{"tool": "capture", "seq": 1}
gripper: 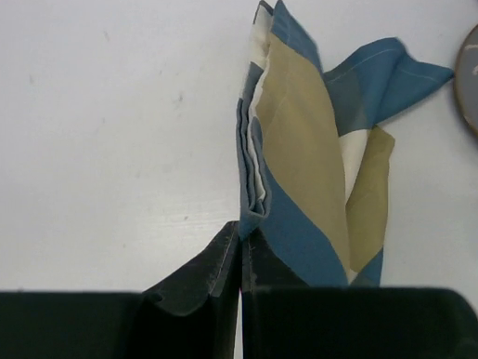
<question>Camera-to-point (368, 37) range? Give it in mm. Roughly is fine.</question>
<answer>about 440 mm</answer>
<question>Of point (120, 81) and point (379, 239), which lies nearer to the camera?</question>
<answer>point (379, 239)</answer>
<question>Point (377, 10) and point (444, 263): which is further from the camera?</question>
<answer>point (377, 10)</answer>
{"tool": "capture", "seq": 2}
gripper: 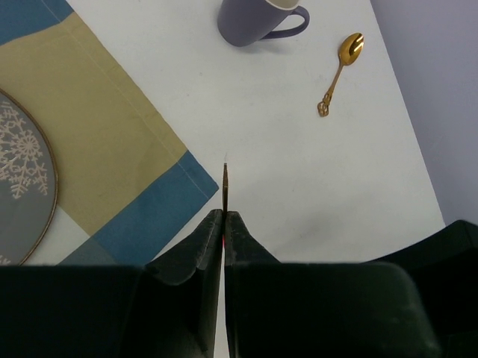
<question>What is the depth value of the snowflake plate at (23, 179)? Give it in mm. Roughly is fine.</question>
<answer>about 264 mm</answer>
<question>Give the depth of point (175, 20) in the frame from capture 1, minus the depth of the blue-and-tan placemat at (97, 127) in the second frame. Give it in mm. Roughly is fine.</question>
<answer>149 mm</answer>
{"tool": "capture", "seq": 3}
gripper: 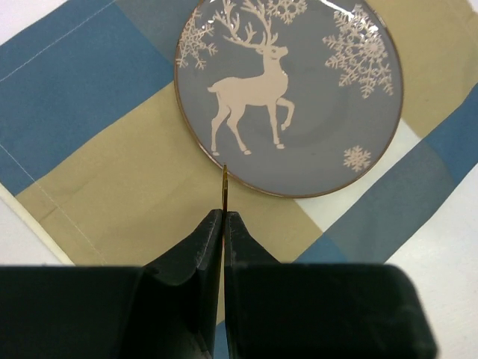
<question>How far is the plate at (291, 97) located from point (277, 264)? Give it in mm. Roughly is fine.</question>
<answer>about 259 mm</answer>
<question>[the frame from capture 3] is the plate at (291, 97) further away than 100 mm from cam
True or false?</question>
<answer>true</answer>
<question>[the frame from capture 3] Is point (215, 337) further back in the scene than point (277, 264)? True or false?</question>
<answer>true</answer>
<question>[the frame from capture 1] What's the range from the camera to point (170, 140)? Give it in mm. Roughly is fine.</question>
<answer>about 417 mm</answer>
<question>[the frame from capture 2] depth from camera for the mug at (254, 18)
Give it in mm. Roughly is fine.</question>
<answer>about 364 mm</answer>
